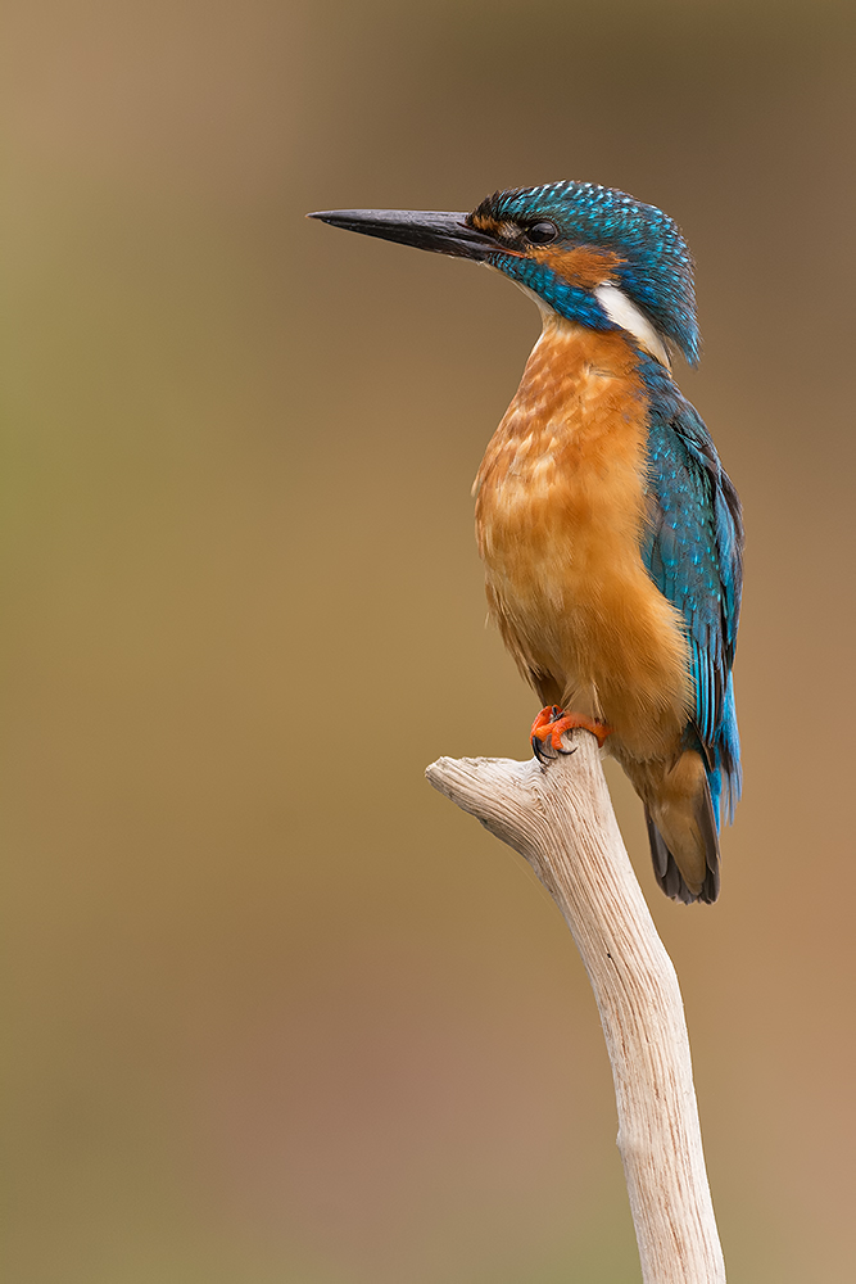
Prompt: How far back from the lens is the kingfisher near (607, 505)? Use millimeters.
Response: approximately 330 millimeters

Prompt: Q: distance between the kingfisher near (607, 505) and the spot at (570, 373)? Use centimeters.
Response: approximately 2.8 centimeters

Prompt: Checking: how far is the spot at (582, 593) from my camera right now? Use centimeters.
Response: approximately 33.1 centimeters

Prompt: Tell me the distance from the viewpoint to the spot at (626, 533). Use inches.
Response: approximately 13.1 inches

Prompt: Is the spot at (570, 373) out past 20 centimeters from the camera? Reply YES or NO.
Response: YES

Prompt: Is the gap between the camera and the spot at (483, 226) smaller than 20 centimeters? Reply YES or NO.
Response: NO

